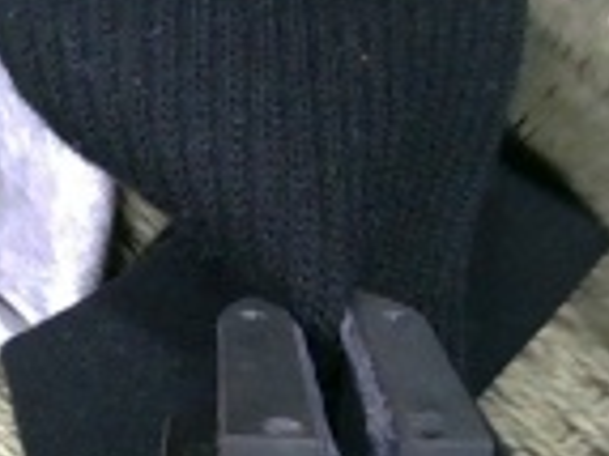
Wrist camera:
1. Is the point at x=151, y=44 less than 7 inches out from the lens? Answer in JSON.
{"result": true}
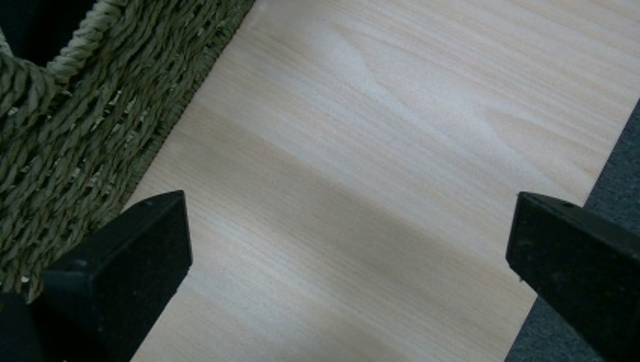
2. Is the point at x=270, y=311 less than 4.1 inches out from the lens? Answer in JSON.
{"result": false}
